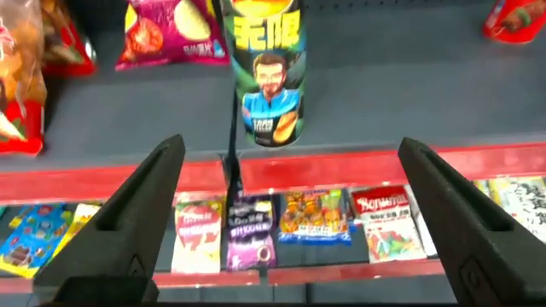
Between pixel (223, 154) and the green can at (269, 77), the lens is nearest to the green can at (269, 77).
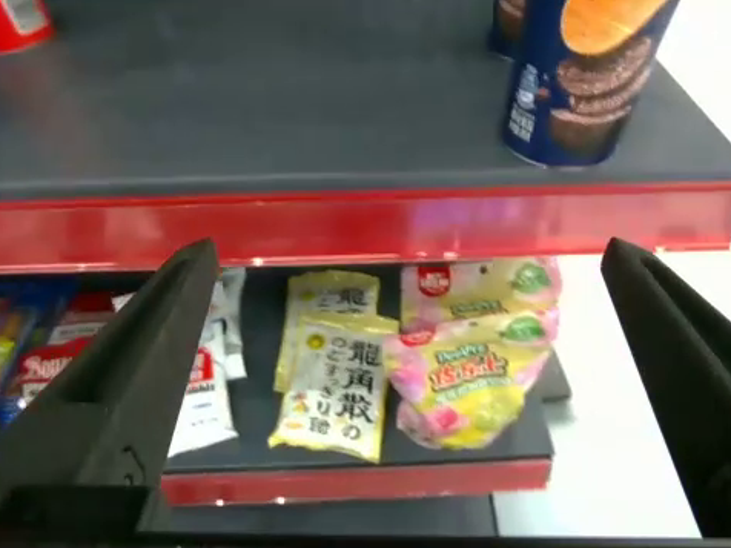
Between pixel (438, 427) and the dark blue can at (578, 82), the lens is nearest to the dark blue can at (578, 82).
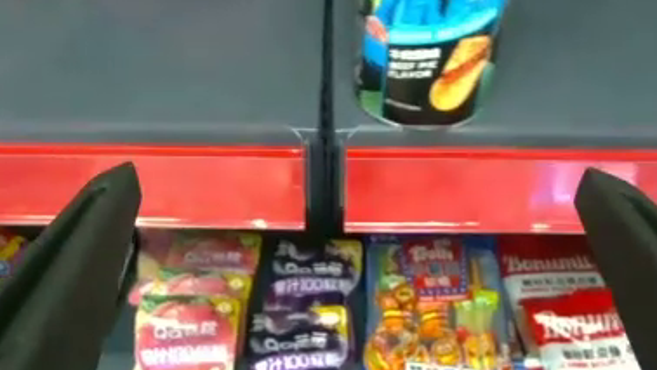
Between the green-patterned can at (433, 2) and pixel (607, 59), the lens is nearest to the green-patterned can at (433, 2).
